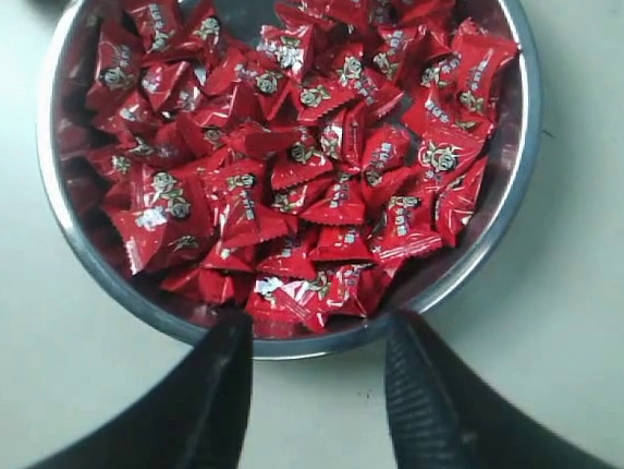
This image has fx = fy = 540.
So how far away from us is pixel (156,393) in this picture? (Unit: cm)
8.4 centimeters or so.
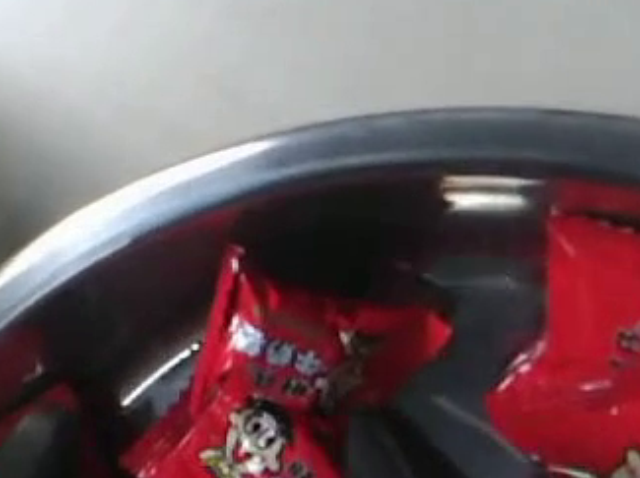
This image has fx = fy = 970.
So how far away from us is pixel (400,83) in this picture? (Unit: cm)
16.1 centimeters or so.
